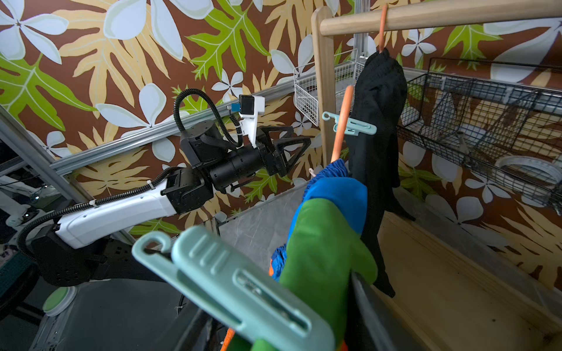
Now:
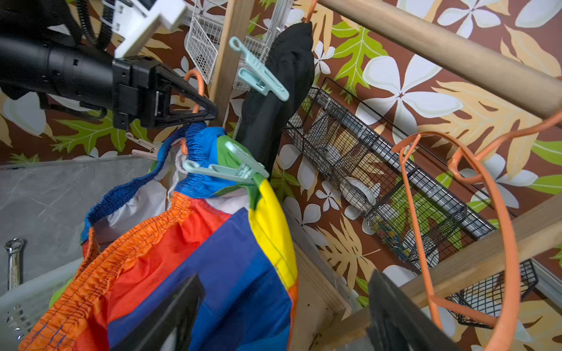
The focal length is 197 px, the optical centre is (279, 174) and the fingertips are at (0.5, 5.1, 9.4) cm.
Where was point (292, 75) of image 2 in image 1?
[376, 109]
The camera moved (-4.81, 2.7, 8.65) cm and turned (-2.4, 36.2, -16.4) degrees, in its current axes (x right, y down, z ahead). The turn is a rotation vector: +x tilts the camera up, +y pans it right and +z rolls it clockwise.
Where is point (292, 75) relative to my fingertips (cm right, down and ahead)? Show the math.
Same point in image 1: (376, 109)
Lens distortion: small
With the camera's turn undone = (376, 109) rotated by (2.4, -36.2, 16.4) degrees = (260, 118)
Shift in y = 118 − 75 = 43 px
Pixels from centre = 118 − 174 = -56 px
Depth = (focal length × move down − pixels from centre × move ahead) / shift = (197 × 2.7 − (-56) × 8.65) / 43 = (531.9 − (-484.4)) / 43 = 1016.3 / 43 = 23.6 cm
Right of the camera ≈ 1.5 cm
Down from the camera ≈ -11.1 cm
Offset = (right, down, depth) − fingertips = (1.5, -11.1, 23.6) − (0.5, 5.1, 9.4) = (1.0, -16.2, 14.2) cm
Between the fingers? no
